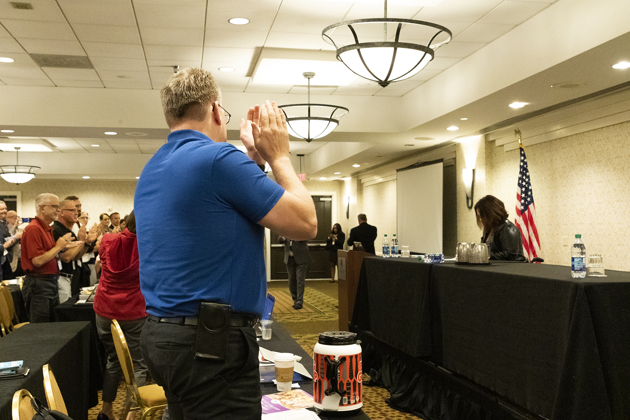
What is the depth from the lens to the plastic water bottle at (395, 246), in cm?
584.8
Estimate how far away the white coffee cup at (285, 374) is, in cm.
192.0
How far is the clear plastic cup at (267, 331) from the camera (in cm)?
302.3
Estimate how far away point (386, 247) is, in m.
5.484
